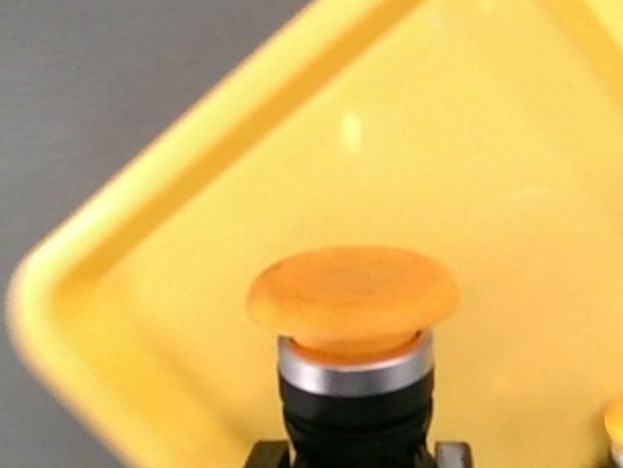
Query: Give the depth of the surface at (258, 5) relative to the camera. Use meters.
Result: Approx. 0.303 m.
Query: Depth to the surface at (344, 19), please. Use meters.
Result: Approx. 0.271 m.
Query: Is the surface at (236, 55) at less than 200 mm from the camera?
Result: No.
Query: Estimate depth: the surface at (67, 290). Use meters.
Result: Approx. 0.322 m.
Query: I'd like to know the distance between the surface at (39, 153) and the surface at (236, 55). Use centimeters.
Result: Approx. 9.4 cm.
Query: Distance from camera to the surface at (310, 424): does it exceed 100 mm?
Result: Yes.
